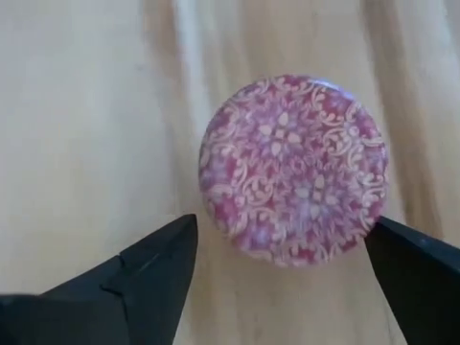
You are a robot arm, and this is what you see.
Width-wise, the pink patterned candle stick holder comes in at 53 mm.
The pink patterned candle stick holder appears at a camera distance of 88 mm.
